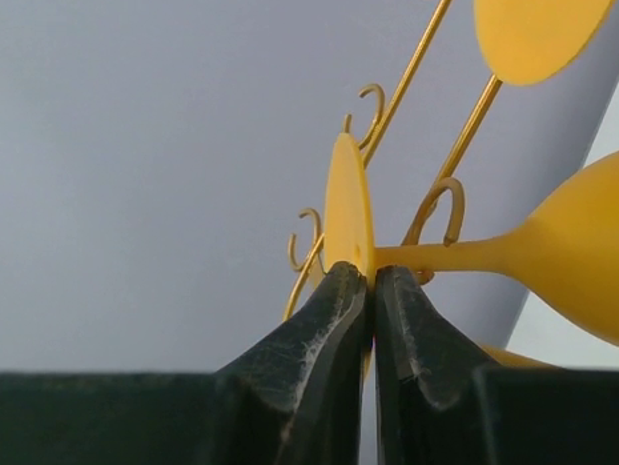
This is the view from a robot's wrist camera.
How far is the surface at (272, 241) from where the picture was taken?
25.4 inches
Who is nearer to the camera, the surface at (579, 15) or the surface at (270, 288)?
the surface at (579, 15)
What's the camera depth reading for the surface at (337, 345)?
3.6 inches
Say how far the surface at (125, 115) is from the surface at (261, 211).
6.5 inches
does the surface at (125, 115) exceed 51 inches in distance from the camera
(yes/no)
no
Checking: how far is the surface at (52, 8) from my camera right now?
22.0 inches
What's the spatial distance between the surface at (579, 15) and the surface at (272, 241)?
20.8 inches
